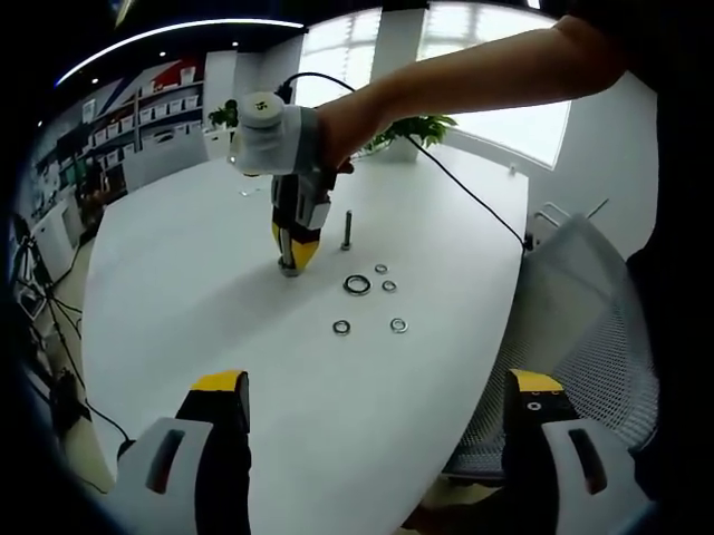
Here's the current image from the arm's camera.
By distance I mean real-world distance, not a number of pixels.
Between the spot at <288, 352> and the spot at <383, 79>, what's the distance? Approximately 10.9 inches.
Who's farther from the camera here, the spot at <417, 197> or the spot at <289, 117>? The spot at <417, 197>.
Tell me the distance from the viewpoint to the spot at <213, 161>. Approximately 29.9 inches.
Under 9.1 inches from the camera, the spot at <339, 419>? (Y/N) Y.
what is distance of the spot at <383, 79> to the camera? Approximately 6.6 inches.
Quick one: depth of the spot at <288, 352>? Approximately 8.2 inches.
